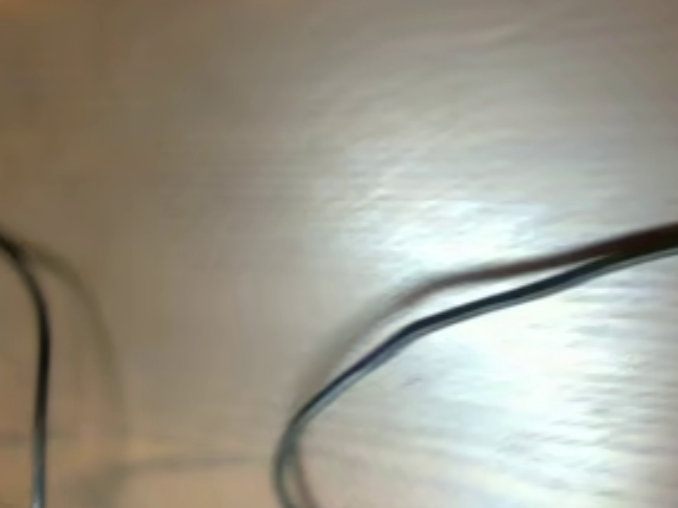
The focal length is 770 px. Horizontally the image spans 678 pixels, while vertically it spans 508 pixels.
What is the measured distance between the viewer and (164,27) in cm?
21.6

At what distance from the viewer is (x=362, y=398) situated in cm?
26.4

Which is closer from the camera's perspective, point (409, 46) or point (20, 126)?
point (409, 46)

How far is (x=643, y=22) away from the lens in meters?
0.176

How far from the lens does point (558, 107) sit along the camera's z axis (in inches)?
7.58

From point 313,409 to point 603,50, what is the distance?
155 mm

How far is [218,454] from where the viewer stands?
0.996 ft

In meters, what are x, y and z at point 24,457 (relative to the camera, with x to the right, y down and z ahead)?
(-0.148, 0.095, 0.353)

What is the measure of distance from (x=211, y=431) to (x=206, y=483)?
0.031 m

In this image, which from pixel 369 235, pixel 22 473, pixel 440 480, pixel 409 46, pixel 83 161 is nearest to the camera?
pixel 409 46

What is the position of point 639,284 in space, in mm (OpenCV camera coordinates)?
(80, 8, 209)

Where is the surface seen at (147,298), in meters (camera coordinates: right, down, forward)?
(-0.069, 0.016, 0.273)

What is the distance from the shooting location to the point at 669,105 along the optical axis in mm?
184

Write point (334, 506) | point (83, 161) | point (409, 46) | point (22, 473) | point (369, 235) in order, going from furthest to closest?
point (22, 473), point (334, 506), point (83, 161), point (369, 235), point (409, 46)

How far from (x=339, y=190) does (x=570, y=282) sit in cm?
7.0

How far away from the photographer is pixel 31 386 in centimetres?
32.3

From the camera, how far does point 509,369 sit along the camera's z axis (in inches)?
9.34

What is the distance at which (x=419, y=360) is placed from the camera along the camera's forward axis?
247 mm

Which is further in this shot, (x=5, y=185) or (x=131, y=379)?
(x=131, y=379)

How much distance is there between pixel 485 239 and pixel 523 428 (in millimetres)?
69

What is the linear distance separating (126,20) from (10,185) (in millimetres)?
85

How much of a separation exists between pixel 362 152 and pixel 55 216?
0.120 meters

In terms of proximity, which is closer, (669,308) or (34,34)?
(669,308)
